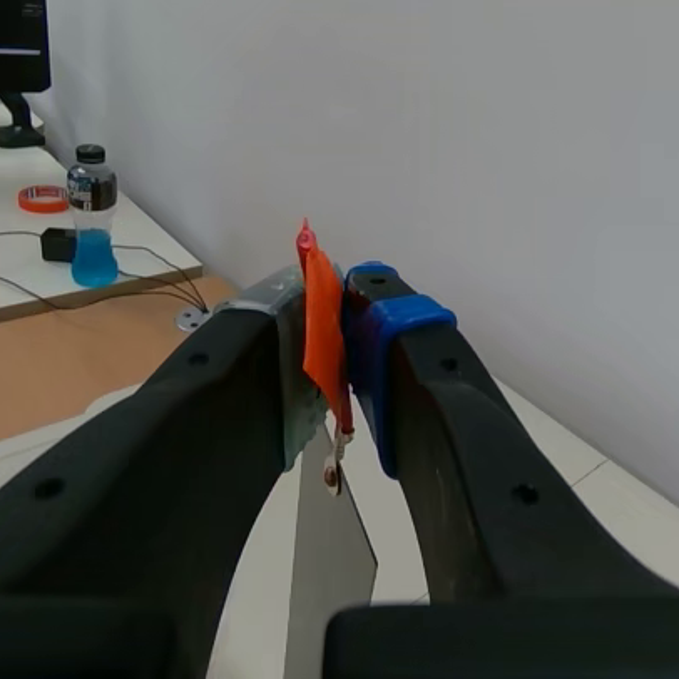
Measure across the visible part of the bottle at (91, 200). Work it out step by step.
Real size ≈ 22.6 cm
Endpoints: (91, 144), (93, 286)
Apparent size = √((93 − 91)² + (286 − 144)²) = 142 px
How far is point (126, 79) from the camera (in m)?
1.24
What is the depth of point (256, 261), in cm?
105.1
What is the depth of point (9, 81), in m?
1.24
